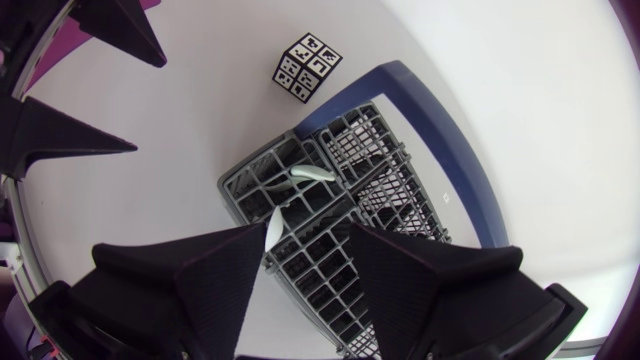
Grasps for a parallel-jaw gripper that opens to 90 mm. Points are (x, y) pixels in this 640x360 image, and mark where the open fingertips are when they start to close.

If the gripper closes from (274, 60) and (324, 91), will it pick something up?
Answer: Yes

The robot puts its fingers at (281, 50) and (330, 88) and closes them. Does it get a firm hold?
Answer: Yes

